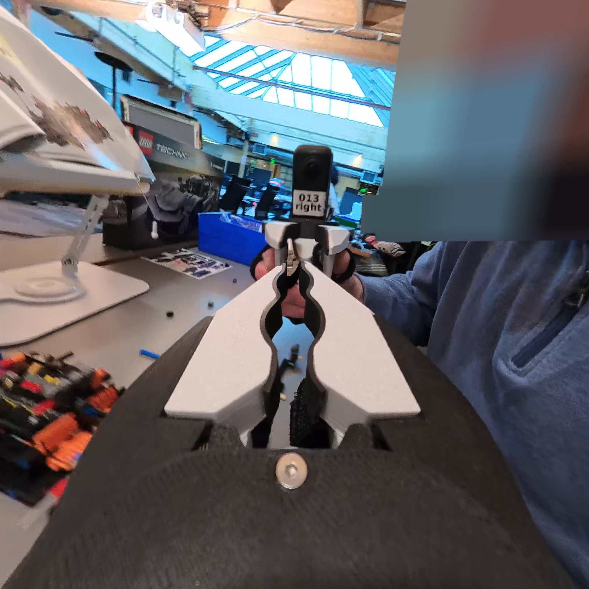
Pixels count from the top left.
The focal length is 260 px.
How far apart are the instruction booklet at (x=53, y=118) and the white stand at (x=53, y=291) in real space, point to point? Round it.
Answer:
About 21 cm
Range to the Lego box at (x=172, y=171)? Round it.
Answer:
About 63 cm
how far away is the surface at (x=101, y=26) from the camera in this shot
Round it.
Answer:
About 474 cm
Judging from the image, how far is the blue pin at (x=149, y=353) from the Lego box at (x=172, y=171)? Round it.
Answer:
About 51 cm
